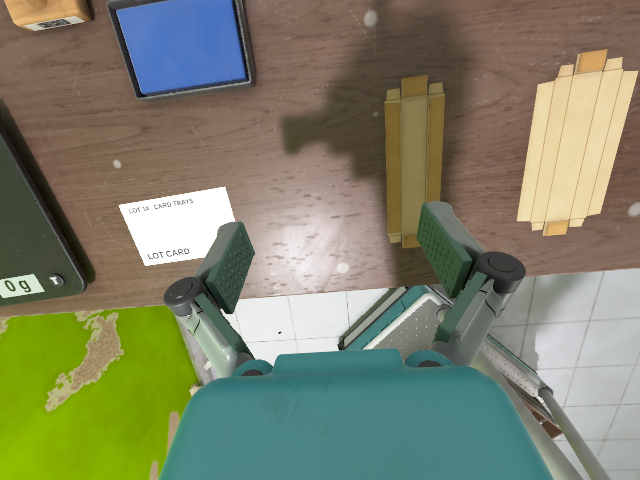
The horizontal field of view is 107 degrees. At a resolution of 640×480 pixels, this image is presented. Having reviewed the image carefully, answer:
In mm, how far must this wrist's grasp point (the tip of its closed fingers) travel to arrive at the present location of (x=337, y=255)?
144

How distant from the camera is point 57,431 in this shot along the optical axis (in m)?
0.681

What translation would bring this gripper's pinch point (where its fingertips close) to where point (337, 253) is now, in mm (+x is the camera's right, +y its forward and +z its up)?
(14, 140, -22)

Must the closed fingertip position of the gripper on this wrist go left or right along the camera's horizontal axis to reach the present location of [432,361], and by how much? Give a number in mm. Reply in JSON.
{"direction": "right", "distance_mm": 23}

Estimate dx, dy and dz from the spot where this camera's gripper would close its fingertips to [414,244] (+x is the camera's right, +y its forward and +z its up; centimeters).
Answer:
(9.9, 13.0, -1.1)

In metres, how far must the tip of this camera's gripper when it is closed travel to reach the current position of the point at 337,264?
0.149

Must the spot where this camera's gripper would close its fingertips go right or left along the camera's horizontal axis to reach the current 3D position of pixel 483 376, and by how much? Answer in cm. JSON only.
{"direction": "right", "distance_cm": 2.7}

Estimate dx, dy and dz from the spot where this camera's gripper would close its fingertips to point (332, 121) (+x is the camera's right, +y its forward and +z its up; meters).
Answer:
(0.005, 0.095, 0.109)

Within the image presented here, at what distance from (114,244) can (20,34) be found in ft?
0.682

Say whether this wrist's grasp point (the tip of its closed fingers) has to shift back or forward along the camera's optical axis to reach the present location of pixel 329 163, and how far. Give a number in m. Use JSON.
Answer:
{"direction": "forward", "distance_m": 0.108}

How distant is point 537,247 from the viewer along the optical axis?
263 millimetres

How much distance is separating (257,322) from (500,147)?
1293 millimetres

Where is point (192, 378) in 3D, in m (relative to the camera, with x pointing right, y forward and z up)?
(-0.686, 1.280, -0.745)

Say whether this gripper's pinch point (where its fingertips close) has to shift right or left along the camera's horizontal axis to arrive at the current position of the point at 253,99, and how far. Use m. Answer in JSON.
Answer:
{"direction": "left", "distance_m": 0.070}

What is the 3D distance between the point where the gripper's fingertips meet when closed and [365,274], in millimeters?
162

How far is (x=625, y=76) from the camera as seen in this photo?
0.683ft

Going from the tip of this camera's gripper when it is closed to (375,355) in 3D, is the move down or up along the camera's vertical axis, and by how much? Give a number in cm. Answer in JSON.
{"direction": "down", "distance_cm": 3.5}

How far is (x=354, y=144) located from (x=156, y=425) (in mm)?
1397

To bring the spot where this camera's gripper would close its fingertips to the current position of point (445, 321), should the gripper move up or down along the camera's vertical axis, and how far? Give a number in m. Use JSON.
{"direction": "down", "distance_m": 0.031}

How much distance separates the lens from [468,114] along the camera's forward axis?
224mm
